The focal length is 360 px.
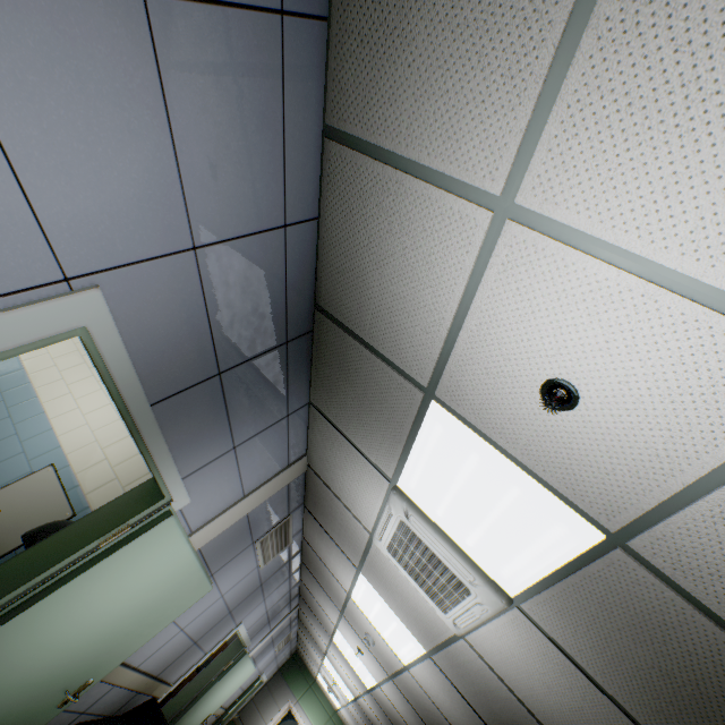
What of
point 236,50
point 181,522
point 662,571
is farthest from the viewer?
point 181,522

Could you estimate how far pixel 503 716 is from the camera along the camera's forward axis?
9.68 feet

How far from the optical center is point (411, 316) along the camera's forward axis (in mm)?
1806

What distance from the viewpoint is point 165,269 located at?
159cm

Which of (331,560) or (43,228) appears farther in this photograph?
(331,560)

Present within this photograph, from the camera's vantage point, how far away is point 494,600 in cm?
225

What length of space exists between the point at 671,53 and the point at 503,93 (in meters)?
0.41

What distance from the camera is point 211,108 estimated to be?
1.36 metres

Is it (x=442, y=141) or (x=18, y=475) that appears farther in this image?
(x=18, y=475)

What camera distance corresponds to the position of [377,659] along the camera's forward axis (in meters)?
5.04

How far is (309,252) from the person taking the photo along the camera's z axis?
2131mm

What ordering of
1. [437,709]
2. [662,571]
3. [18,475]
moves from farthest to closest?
[437,709], [18,475], [662,571]

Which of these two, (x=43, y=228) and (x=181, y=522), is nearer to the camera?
(x=43, y=228)

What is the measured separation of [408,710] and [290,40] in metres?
7.11

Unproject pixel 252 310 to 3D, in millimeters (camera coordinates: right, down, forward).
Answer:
(-634, -296, 2080)

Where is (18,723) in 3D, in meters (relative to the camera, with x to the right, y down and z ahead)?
(-2.35, 2.46, 2.47)

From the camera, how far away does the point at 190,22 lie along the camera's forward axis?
3.87ft

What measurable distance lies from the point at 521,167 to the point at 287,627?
10.3m

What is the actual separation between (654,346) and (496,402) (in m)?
0.65

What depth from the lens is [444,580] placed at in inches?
102

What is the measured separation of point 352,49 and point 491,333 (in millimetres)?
1256

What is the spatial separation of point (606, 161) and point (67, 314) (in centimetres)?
189

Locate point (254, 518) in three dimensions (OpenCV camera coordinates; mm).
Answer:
(-1113, 1602, 3729)
